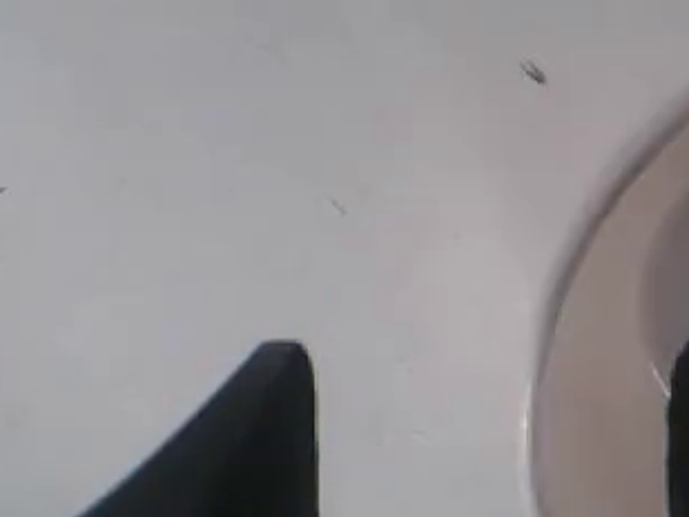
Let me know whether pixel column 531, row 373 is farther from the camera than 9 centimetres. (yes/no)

yes

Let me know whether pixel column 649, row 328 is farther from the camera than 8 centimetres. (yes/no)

yes

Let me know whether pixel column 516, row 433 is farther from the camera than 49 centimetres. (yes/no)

no

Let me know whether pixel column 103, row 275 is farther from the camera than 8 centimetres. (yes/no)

yes

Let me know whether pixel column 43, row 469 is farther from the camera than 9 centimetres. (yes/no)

yes

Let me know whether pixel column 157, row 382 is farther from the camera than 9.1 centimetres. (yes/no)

yes

